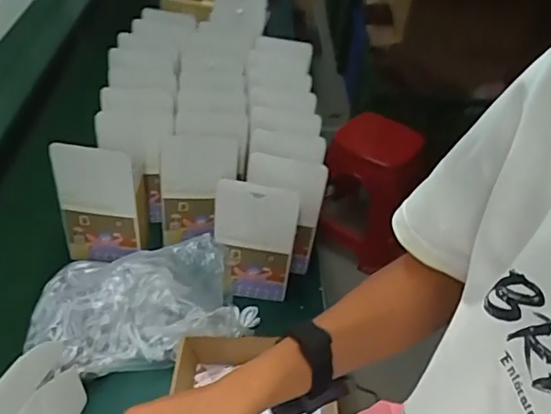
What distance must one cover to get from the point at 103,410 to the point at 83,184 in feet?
1.065

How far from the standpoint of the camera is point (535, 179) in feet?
1.075

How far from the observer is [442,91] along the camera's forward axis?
76.54 inches

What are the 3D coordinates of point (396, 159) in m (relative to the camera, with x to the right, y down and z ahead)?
(0.385, -0.151, 1.727)

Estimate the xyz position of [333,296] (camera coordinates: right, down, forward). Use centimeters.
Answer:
(19.7, 30.0, 182.3)

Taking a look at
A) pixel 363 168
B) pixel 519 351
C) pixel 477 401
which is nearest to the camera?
pixel 519 351

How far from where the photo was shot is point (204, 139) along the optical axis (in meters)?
0.803

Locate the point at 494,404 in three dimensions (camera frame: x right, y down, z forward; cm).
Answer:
(13.4, 12.1, 33.1)

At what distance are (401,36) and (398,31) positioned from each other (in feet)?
0.084

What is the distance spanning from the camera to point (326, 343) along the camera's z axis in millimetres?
444

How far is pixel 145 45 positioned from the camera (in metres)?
1.018

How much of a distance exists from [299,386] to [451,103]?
1.720 metres

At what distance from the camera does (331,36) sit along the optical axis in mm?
2719

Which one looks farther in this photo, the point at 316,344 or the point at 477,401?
the point at 316,344

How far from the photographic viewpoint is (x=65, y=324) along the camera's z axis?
2.369 feet

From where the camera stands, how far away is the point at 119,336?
2.520ft

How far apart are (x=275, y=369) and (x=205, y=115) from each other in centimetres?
51.6

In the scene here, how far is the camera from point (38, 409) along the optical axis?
57.5cm

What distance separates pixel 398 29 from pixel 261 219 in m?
1.488

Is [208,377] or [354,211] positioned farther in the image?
[354,211]

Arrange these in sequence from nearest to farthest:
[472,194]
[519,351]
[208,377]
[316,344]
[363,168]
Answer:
[519,351] < [472,194] < [316,344] < [208,377] < [363,168]

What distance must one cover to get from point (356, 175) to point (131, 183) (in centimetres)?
98.2

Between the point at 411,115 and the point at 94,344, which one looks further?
the point at 411,115
